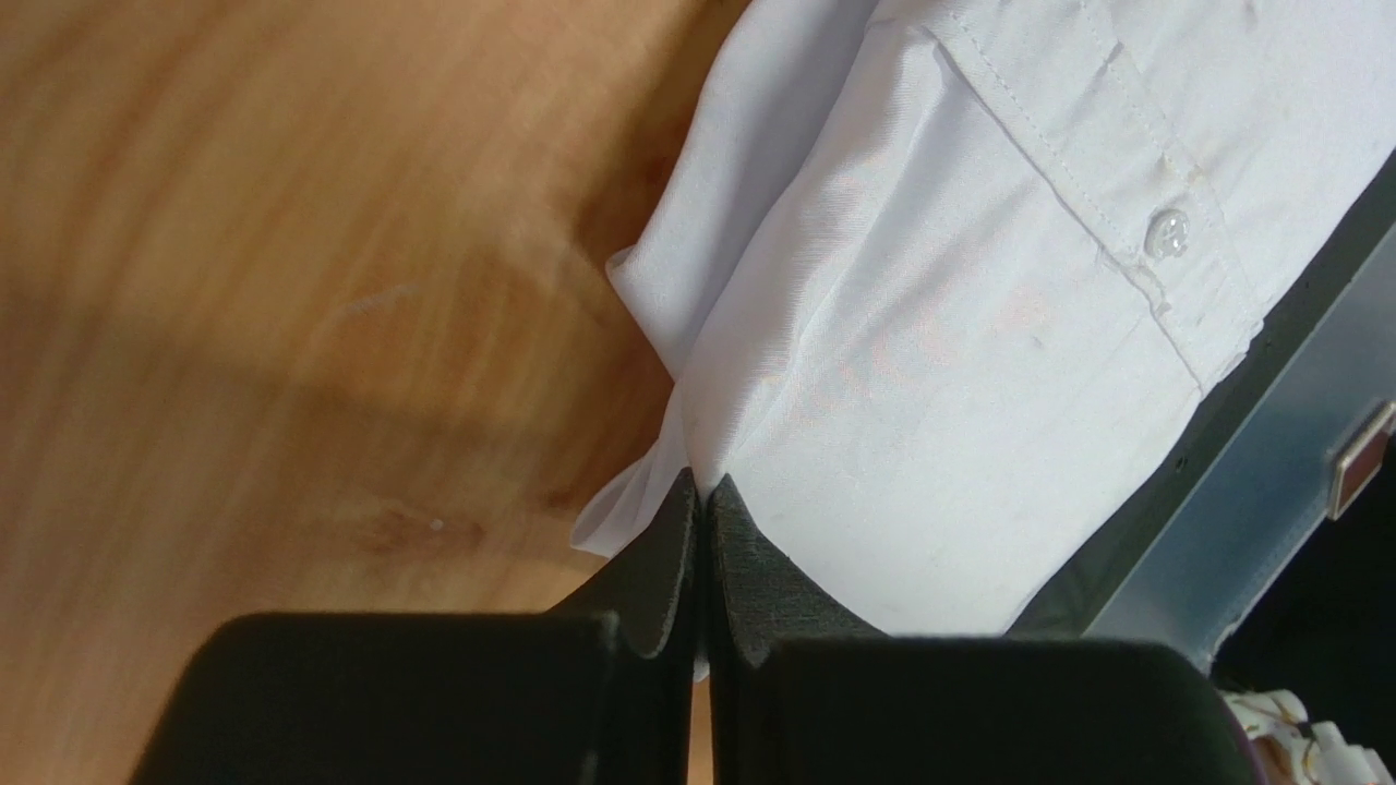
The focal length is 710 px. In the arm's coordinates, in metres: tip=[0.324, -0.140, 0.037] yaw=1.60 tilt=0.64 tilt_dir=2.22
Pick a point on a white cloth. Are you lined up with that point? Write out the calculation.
White cloth: pixel (942, 355)
Going straight down, the gripper lands at: (641, 424)
Offset right in the picture ~ 0.080 m
Offset up in the picture ~ 0.008 m
Picture right, in the arm's axes = (cos(yaw), sin(yaw)) = (cos(1.60), sin(1.60)) = (-0.029, 1.000)
Picture up, in the arm's axes = (-sin(yaw), cos(yaw)) = (-1.000, -0.029)
Move = offset right * picture right + offset up * picture up = 0.080 * (-0.029, 1.000) + 0.008 * (-1.000, -0.029) = (-0.010, 0.080) m
New position = tip + move = (0.324, -0.140) + (-0.010, 0.080) = (0.314, -0.060) m
Length of the move = sqrt((-0.010)**2 + 0.080**2) = 0.081 m
Lined up (within 0.02 m)? 0.081 >= 0.02, so no
